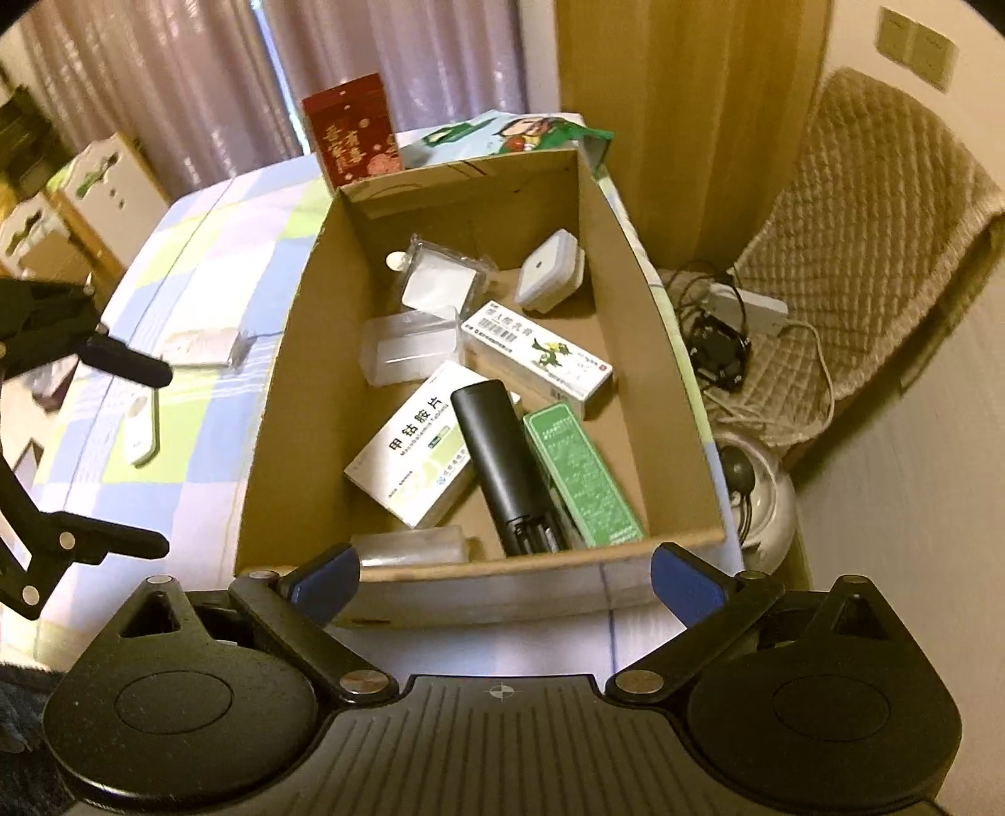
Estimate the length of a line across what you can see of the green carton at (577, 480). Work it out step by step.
Physical size ≈ 3.4 cm
Edge pixels: (552, 492), (607, 467)
Apparent size = √((607 − 552)² + (492 − 467)²) = 60 px
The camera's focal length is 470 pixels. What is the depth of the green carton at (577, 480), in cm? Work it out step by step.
Depth = focal length × physical size / apparent size = 470 × 3.4 / 60 = 26.6 cm
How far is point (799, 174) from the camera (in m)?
0.62
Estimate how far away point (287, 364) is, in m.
0.25
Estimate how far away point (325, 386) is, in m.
0.30
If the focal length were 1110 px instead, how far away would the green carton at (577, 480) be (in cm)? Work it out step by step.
Depth = focal length × physical size / apparent size = 1110 × 3.4 / 60 = 62.9 cm
